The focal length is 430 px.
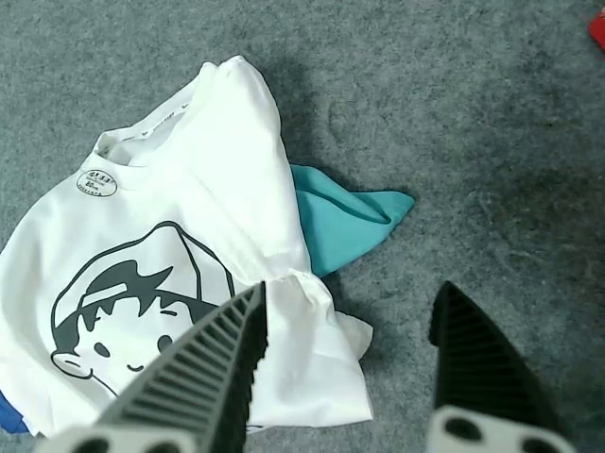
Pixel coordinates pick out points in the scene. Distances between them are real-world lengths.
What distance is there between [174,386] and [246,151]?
198mm

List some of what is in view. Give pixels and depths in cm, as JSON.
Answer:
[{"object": "white shirt", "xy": [170, 274], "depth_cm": 26.6}, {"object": "teal shirt", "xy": [352, 223], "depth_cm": 27.7}]

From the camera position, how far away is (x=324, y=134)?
1.020 feet

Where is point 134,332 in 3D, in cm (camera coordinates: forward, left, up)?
(24.9, 9.6, -6.1)

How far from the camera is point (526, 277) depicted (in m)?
0.258

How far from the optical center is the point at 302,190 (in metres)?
0.289

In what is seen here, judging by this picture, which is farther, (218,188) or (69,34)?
(69,34)

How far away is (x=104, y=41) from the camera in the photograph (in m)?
0.393

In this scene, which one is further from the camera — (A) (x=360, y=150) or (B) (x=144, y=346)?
(A) (x=360, y=150)

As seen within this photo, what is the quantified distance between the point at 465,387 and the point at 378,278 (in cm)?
20.1

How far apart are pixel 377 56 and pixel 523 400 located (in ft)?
0.900

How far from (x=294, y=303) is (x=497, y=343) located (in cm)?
17.5

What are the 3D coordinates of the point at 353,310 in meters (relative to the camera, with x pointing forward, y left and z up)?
(0.288, -0.035, -0.056)

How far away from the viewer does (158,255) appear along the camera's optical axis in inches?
10.79

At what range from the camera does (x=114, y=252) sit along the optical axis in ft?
0.913

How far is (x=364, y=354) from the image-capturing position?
28.1cm

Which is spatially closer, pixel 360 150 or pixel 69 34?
pixel 360 150

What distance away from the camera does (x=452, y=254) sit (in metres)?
0.273
